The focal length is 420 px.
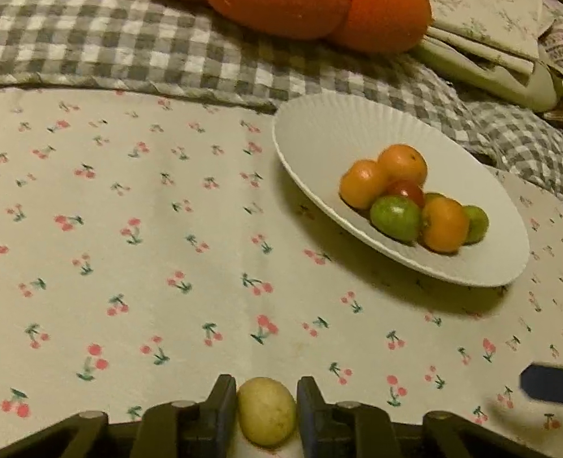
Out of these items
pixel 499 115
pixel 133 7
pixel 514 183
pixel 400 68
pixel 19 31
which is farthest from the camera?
pixel 499 115

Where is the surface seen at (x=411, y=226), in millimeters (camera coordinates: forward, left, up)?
(256, -81, 3)

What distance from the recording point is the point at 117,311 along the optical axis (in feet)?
0.622

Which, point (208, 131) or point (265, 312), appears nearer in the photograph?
point (265, 312)

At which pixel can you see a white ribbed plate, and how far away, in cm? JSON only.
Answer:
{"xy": [317, 133], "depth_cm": 32.4}

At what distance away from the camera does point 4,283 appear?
7.09 inches

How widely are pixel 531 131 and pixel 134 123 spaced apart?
1.646 feet

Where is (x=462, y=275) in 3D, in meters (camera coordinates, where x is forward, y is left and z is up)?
(0.239, -0.110, -0.026)

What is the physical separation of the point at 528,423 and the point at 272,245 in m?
0.197

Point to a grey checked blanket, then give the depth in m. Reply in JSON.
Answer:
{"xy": [47, 30], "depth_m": 0.302}

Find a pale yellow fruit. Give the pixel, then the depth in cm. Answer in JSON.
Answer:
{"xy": [267, 410], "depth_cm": 15.2}

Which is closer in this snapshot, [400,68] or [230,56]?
[230,56]

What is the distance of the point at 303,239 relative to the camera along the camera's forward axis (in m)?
0.264

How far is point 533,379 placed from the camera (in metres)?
0.166

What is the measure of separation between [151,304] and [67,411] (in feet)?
0.220

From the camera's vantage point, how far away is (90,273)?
20.1cm

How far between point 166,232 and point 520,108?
57.1 cm

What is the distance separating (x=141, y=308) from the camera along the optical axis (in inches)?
7.63

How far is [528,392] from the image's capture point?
0.548 ft

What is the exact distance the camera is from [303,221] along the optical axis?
0.276 meters
